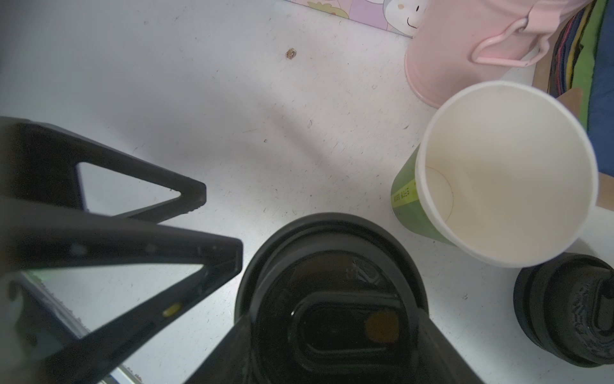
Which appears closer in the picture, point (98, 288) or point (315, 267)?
point (315, 267)

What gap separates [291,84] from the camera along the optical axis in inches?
8.69

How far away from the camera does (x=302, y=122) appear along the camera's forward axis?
0.710ft

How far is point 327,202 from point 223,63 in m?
0.173

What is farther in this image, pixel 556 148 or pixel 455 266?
pixel 455 266

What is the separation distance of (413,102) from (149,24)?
28.9 cm

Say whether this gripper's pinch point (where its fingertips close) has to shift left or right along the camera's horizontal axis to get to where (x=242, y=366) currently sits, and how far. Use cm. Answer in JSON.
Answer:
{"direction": "left", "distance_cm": 3.0}

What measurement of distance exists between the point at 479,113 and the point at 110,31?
1.153 feet

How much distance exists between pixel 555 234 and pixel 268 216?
0.190 meters

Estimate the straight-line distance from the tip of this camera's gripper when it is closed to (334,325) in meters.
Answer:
0.017

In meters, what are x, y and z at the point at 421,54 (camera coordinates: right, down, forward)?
(0.093, -0.117, 0.188)

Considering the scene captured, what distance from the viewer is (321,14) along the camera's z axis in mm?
228

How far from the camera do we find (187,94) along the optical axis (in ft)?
0.726

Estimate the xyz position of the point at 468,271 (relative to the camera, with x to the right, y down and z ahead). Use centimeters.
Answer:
(14.3, 6.4, 20.1)

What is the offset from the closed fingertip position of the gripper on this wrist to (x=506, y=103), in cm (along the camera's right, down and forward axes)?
(9.3, -9.6, 1.6)

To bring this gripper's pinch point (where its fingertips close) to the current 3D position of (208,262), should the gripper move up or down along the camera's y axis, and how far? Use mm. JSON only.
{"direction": "up", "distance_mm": 25}

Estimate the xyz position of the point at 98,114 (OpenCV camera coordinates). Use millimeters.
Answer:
(-223, -80, 220)

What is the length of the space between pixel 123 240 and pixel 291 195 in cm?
14.8

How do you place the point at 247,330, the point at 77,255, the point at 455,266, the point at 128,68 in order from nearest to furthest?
the point at 77,255 → the point at 247,330 → the point at 455,266 → the point at 128,68

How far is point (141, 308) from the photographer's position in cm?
8.0

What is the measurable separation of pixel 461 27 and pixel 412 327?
178 mm

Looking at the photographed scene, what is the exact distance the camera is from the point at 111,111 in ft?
0.724

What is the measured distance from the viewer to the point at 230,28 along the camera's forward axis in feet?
0.748

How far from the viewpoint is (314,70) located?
0.222 m

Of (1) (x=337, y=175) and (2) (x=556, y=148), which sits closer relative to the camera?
(2) (x=556, y=148)

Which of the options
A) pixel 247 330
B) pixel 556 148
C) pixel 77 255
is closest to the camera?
pixel 77 255

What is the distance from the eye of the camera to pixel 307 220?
0.093 meters
